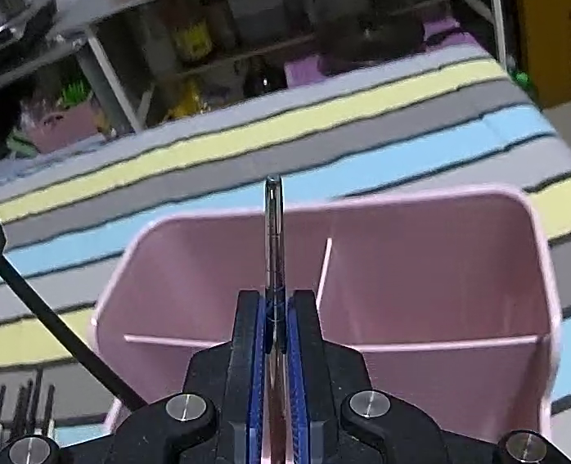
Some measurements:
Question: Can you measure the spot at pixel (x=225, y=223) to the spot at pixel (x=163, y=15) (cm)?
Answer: about 135.5 centimetres

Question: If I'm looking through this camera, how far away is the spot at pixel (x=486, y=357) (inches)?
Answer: about 5.6 inches

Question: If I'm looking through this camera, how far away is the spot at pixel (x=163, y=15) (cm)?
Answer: about 134.8 centimetres

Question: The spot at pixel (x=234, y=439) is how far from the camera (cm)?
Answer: about 7.6 centimetres

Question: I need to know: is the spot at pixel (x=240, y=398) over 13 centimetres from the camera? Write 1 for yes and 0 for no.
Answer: 0

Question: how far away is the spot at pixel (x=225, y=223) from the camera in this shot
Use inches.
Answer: about 7.6 inches

